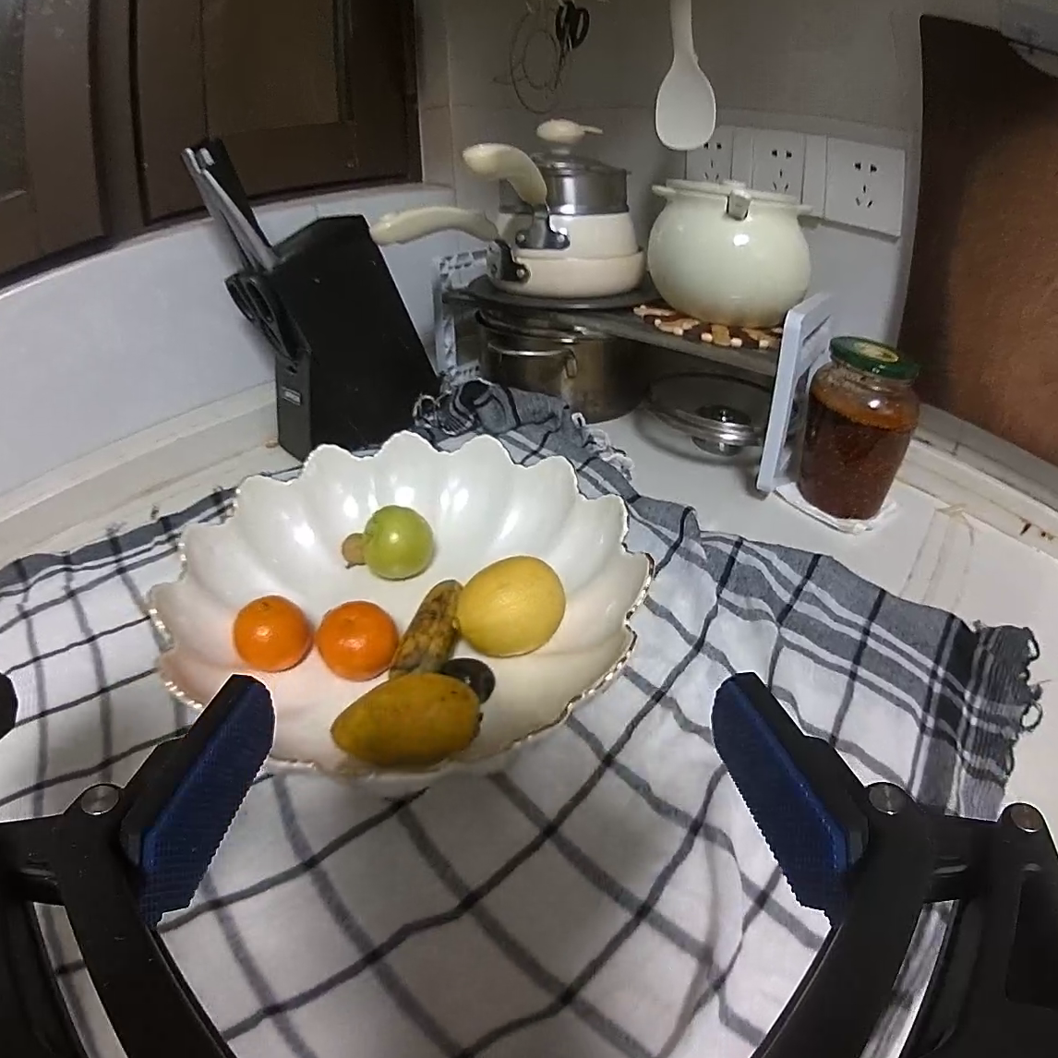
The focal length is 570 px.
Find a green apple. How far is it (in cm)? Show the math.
Pixel: (398, 542)
Opposite edges: (368, 571), (423, 518)
Size in the image = sqrt((423 - 368)^2 + (571 - 518)^2) = 76 px
Real size: about 5.1 cm
Distance from the camera = focal length * real size / size in the image = 570 * 5.1 / 76 = 38.2 cm
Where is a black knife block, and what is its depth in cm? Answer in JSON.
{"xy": [346, 324], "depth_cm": 48.8}
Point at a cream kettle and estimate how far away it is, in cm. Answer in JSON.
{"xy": [728, 249], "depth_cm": 41.7}
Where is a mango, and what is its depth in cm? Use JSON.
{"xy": [406, 719], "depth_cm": 22.4}
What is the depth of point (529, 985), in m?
0.176
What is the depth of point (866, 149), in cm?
37.4
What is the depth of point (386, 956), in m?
0.187
